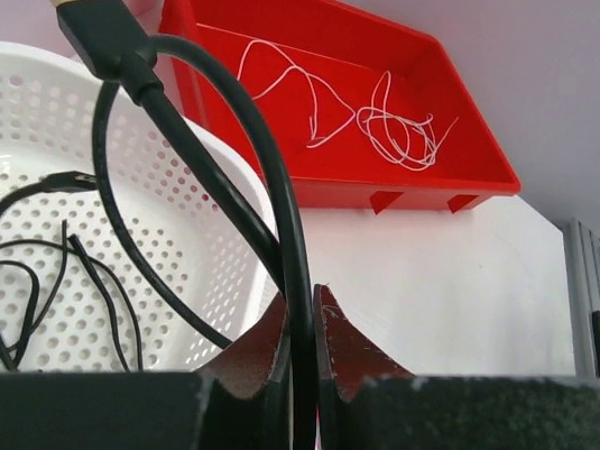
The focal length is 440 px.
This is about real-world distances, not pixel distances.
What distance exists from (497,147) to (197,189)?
0.447m

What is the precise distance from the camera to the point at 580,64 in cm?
65.3

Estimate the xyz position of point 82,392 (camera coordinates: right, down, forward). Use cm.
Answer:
(-1.7, 1.3, 3.3)

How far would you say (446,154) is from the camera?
2.174ft

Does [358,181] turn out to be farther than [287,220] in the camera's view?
Yes

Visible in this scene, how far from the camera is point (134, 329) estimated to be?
31.8cm

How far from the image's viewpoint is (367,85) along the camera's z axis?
658mm

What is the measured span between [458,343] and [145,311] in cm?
33.9

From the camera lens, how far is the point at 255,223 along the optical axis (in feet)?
0.335

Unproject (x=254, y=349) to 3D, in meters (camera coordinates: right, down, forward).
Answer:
(-0.009, 0.026, 0.089)

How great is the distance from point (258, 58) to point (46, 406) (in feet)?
1.877

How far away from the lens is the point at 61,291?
0.308 metres

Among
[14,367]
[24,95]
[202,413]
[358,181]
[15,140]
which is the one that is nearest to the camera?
[202,413]

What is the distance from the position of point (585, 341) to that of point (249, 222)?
0.701m

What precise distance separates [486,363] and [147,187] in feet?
1.336

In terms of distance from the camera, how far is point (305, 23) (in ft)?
1.924

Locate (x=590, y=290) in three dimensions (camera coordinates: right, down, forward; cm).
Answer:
(48.3, 10.8, 70.9)

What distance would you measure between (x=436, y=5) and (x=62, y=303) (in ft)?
2.124

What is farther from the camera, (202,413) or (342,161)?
(342,161)

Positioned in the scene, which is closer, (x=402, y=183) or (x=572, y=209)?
(x=402, y=183)

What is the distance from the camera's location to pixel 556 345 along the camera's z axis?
0.577 metres

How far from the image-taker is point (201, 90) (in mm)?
377

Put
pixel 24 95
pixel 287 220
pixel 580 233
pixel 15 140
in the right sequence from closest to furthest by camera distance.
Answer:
1. pixel 287 220
2. pixel 24 95
3. pixel 15 140
4. pixel 580 233
